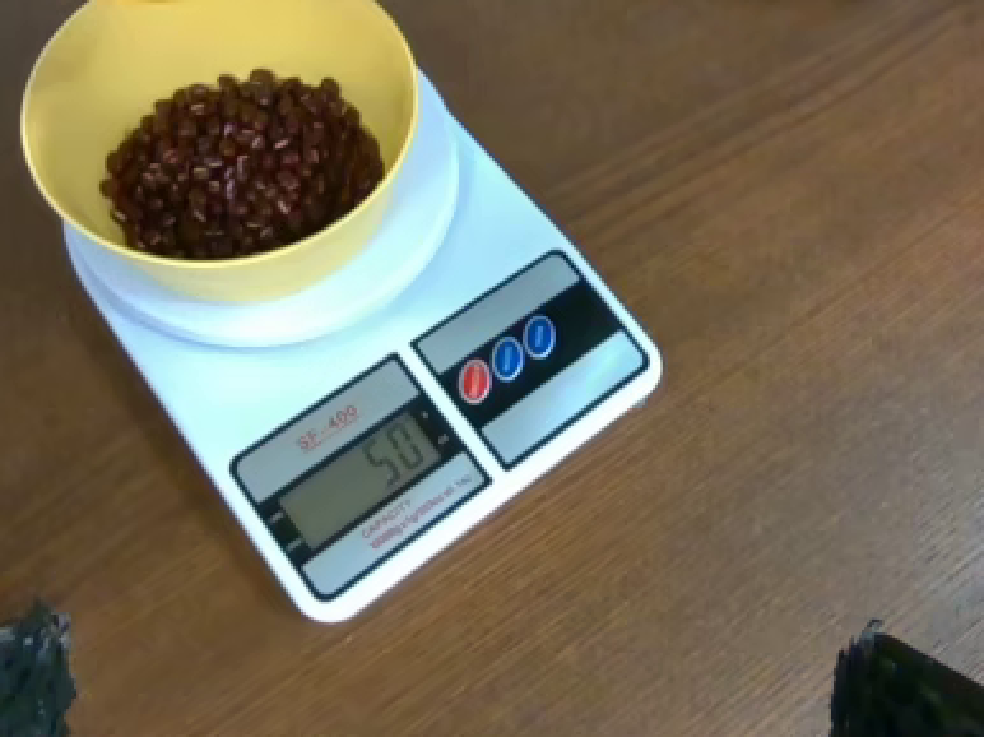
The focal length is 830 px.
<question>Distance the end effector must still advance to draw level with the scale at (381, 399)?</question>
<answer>18.0 cm</answer>
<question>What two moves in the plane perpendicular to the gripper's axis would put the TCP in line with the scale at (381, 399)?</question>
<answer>left: 2.8 cm / down: 5.8 cm</answer>
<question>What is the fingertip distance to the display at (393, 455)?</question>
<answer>18.4 cm</answer>
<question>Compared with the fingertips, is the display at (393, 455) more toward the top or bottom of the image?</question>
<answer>top</answer>
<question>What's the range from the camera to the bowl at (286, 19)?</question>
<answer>28.8 cm</answer>
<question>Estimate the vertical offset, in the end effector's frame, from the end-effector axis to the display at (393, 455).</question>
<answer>down: 7.3 cm</answer>
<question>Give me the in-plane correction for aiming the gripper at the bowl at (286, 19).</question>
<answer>left: 6.2 cm / up: 5.8 cm</answer>
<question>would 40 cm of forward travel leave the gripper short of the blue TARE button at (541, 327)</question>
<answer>no</answer>
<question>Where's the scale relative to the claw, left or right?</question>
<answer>left</answer>
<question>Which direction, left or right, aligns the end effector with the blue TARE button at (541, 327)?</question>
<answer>right</answer>
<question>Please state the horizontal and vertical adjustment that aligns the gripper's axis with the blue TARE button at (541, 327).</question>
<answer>right: 2.8 cm / down: 4.2 cm</answer>
